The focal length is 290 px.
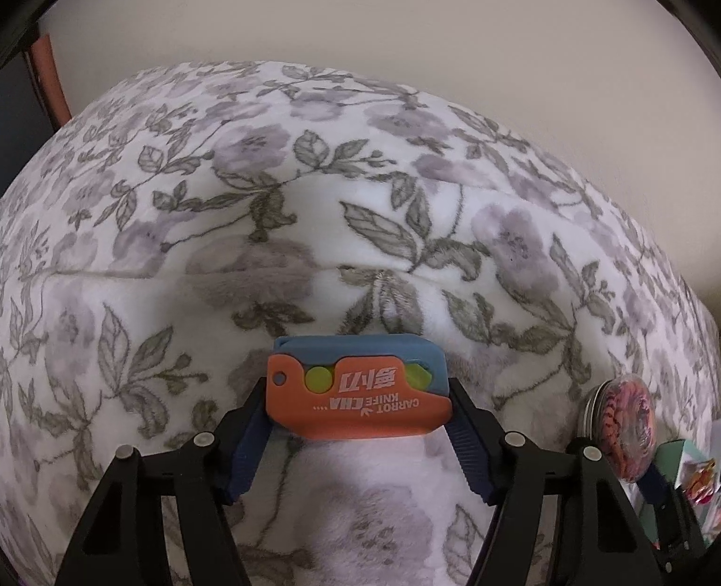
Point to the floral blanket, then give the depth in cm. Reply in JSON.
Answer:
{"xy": [310, 219], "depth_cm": 16.4}

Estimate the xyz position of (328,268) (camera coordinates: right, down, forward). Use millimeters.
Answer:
(-17, -13, 149)

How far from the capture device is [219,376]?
0.120m

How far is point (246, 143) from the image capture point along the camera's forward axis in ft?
0.640

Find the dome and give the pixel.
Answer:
(623, 431)

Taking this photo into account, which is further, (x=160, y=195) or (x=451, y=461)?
(x=160, y=195)

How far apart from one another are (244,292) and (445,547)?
6.31 inches

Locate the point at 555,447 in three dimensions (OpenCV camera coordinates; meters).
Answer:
(0.112, 0.085, 0.119)

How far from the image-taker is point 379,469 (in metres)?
0.110

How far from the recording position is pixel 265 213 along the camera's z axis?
16.4cm

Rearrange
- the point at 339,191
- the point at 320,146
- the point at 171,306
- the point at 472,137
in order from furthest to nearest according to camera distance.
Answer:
the point at 472,137 > the point at 320,146 > the point at 339,191 > the point at 171,306

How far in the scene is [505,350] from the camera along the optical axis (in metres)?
0.141

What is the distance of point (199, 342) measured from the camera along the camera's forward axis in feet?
0.410

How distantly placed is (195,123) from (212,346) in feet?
0.742

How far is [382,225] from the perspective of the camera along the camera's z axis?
0.546 ft

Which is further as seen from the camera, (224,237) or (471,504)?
(224,237)

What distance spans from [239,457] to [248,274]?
91 mm

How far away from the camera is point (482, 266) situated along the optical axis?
0.162 meters

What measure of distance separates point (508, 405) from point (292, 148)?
0.220 m
